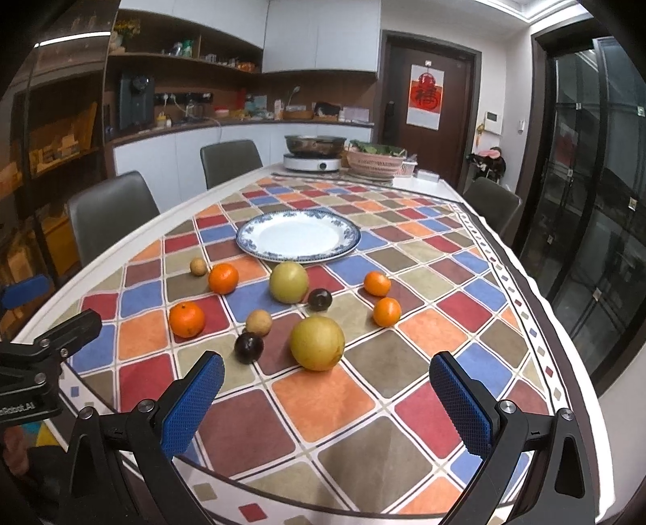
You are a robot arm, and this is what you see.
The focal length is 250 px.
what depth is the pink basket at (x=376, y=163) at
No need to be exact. 3 feet.
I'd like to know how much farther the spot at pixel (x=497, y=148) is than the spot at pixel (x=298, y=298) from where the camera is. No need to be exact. 5 feet.
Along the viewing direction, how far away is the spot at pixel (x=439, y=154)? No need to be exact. 7 feet.
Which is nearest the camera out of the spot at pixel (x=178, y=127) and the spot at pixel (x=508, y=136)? The spot at pixel (x=178, y=127).
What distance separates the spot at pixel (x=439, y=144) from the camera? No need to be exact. 7 feet.
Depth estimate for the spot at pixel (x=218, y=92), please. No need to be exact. 5 feet.
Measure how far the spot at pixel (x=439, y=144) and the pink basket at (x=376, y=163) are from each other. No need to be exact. 6 feet.
